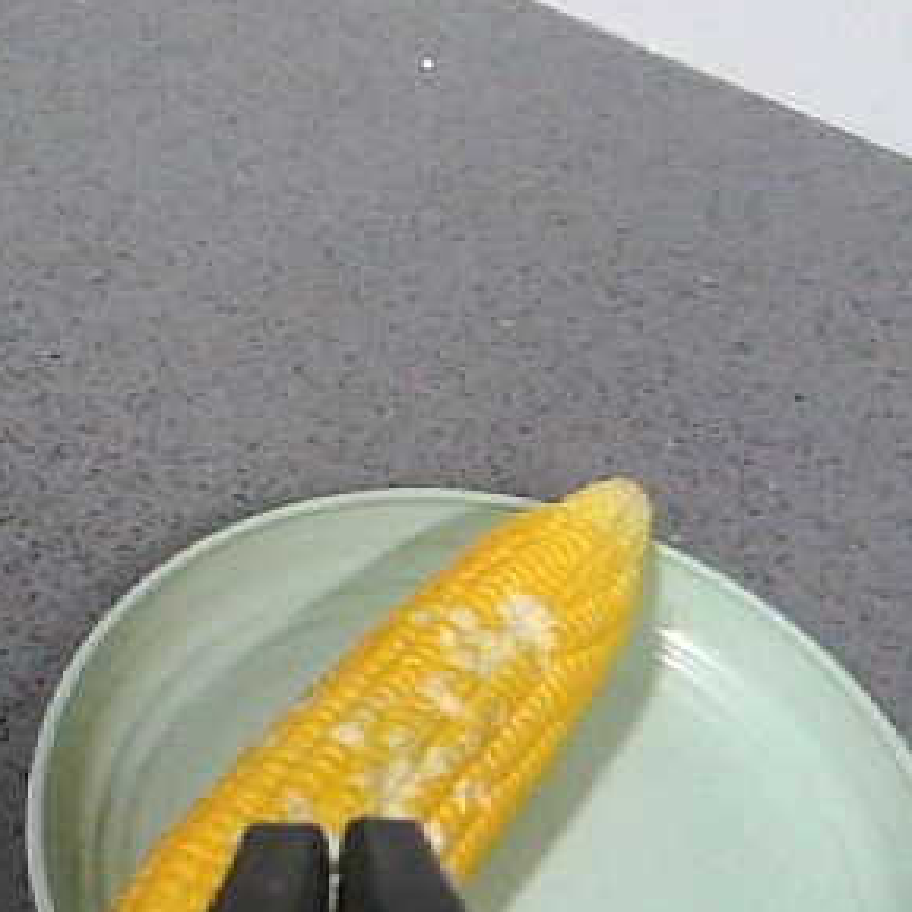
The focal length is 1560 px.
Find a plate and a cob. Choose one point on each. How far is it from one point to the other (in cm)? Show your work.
Plate: at (723, 897), depth ≈ 34.9 cm
Cob: at (454, 704), depth ≈ 31.8 cm
Offset across the image ≈ 7.7 cm
Depth offset = 34.9 - 31.8 = 3.1 cm
Straight-line distance = √(offset across the image² + depth offset²) = √(7.7² + 3.1²) = 8.3 cm
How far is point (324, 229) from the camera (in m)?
0.53
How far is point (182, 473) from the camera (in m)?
0.43
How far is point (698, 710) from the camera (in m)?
0.38
